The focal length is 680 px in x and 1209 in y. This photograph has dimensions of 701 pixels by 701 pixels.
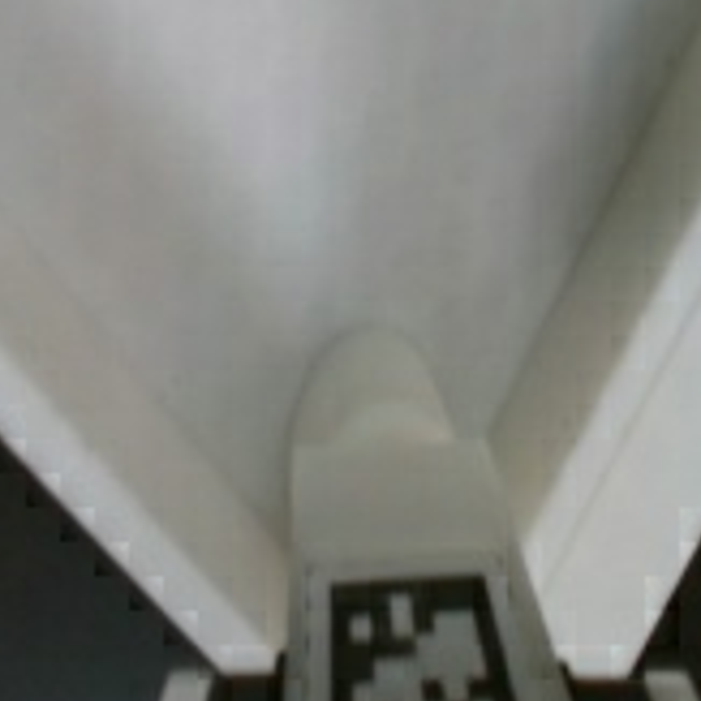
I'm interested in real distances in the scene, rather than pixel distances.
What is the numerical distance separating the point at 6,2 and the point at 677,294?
0.381 ft

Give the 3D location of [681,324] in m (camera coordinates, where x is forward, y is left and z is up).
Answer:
(0.114, -0.056, 0.002)

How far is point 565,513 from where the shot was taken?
11.7 centimetres

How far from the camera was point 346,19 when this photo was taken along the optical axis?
124 mm

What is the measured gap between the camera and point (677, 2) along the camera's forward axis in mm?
131

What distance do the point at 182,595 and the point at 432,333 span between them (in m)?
0.056

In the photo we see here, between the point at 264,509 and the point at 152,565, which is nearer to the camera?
the point at 152,565

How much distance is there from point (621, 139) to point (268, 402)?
7.6cm

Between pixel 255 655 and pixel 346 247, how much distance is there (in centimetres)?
4.6

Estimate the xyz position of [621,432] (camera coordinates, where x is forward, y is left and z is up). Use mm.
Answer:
(116, -47, -8)

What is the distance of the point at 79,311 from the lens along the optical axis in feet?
0.412

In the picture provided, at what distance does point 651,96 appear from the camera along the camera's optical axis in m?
0.133

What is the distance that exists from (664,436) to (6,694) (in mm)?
130

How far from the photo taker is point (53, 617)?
5.43 inches

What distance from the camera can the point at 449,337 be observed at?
13.6 centimetres

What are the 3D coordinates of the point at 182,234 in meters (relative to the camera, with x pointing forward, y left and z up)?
(0.127, 0.031, 0.012)

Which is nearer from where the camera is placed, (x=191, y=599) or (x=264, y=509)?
(x=191, y=599)

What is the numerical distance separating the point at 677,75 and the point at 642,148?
0.40 inches

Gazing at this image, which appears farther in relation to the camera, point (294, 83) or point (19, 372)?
point (294, 83)

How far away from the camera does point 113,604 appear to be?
139 mm

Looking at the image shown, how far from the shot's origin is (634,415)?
11.7 cm
